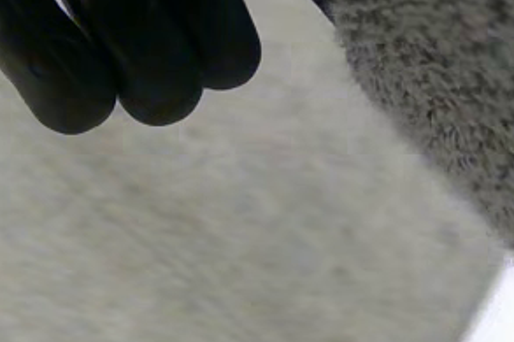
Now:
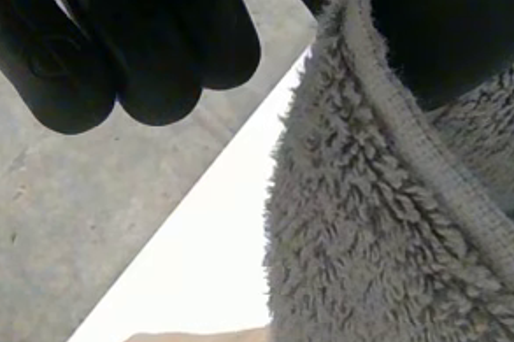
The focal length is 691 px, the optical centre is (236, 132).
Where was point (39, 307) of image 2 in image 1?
out of view
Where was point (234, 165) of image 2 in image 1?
out of view
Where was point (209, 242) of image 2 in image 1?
out of view
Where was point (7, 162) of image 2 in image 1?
out of view
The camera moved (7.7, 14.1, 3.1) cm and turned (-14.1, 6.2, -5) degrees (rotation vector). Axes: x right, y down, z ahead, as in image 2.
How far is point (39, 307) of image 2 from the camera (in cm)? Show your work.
Match in image 1: out of view, so can't triangulate
Depth by eye: about 59.3 cm
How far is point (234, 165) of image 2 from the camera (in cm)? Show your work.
Match in image 1: out of view, so can't triangulate
Depth by eye: about 63.0 cm
